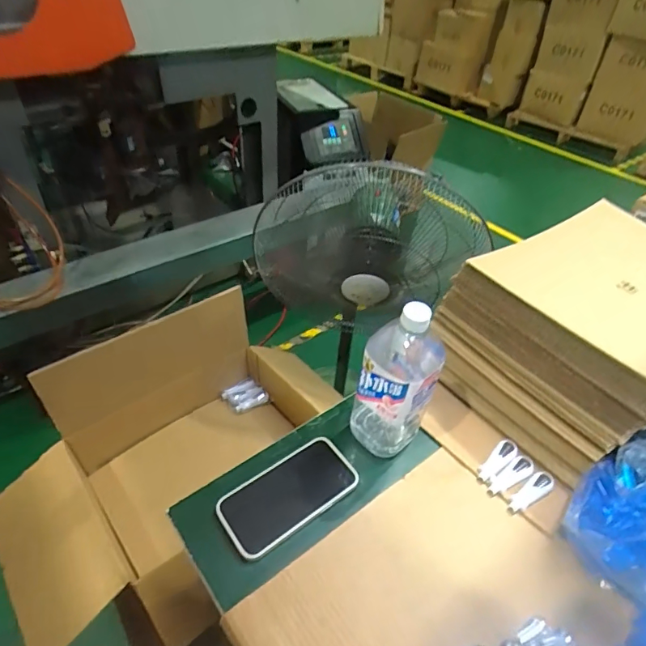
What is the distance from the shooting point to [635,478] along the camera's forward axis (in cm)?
53.4

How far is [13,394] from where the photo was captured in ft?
5.343

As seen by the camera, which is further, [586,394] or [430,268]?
[430,268]

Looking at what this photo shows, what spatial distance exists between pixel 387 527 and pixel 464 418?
0.217 m

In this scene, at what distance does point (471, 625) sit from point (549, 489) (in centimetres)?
20.7

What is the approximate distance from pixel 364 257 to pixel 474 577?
0.673m

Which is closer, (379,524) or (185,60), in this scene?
(379,524)

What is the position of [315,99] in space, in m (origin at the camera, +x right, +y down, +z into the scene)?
(-0.037, -1.074, 2.186)

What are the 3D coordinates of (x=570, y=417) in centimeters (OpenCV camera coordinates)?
(32.6, 12.4, 59.9)

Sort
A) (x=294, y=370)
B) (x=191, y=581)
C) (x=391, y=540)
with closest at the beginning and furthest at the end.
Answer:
(x=391, y=540) → (x=191, y=581) → (x=294, y=370)

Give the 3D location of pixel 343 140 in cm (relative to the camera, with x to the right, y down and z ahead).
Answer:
(9.0, -79.8, 198.4)

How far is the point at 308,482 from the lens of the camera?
572 mm

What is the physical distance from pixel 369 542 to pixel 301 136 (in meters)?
1.858

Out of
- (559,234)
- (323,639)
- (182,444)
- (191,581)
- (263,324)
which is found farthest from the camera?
(263,324)

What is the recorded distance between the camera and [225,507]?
546mm

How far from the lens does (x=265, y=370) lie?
1.036m

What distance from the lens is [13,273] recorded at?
1.465 m

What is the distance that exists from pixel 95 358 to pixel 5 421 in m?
1.058

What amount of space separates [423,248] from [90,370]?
71.6 cm

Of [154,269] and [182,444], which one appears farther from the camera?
[154,269]

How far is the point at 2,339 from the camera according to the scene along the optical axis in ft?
4.065

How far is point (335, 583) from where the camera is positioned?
1.656 ft

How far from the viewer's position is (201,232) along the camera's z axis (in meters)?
1.583
